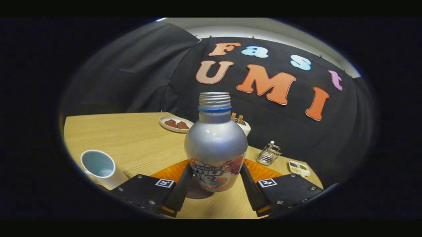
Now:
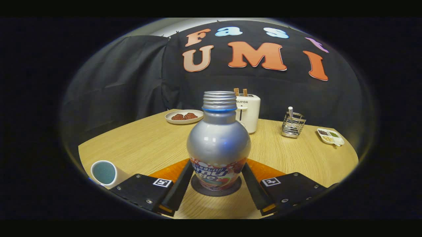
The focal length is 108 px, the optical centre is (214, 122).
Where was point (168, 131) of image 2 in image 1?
[159, 134]
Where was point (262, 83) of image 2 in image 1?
[258, 113]
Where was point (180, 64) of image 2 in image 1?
[194, 71]
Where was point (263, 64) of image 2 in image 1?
[267, 95]
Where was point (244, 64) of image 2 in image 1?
[251, 90]
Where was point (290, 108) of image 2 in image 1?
[272, 142]
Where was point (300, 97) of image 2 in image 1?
[286, 132]
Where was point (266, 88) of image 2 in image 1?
[259, 118]
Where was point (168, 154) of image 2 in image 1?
[155, 156]
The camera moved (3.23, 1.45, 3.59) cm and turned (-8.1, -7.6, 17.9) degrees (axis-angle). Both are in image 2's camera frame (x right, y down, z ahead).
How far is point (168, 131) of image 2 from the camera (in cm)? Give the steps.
Same point in image 1: (159, 134)
Lens distortion: too large to triangulate
Estimated depth ≈ 43.2 cm
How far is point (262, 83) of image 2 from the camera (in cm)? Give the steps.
Same point in image 1: (258, 113)
Lens distortion: too large to triangulate
Estimated depth ≈ 58.1 cm
